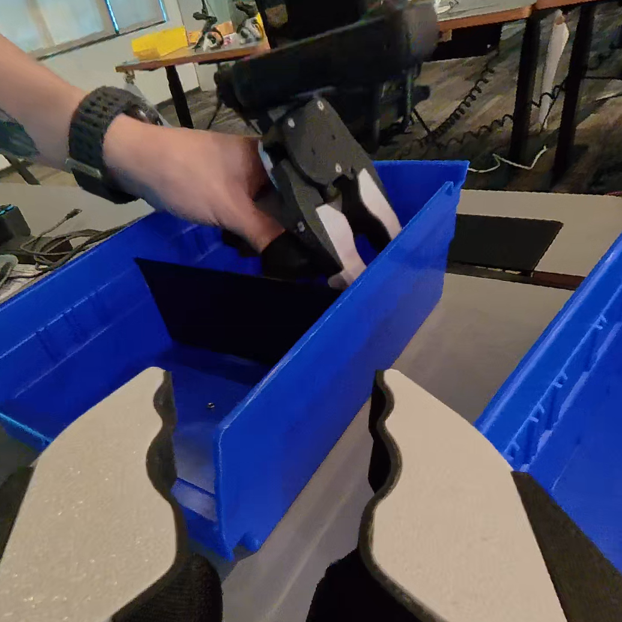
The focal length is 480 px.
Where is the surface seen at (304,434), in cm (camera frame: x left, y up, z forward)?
(0.4, -6.5, 23.9)

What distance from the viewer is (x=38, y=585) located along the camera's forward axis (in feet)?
0.196

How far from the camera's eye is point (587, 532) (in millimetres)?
221

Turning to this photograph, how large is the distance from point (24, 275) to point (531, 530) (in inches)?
29.20

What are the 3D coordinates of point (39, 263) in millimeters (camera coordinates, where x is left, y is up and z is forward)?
(401, 61, 706)

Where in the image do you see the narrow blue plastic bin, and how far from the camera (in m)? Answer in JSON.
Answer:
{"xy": [328, 378], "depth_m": 0.249}

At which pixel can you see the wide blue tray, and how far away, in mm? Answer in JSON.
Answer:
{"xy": [583, 366], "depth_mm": 235}

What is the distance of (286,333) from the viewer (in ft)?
1.109

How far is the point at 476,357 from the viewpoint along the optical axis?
34.5 cm

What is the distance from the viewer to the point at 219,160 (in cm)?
33.0

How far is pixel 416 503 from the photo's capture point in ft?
0.264

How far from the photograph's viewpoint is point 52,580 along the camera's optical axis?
61mm

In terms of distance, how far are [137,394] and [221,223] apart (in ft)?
0.780

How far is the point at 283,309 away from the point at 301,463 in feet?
0.371

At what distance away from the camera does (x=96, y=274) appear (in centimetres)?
35.7
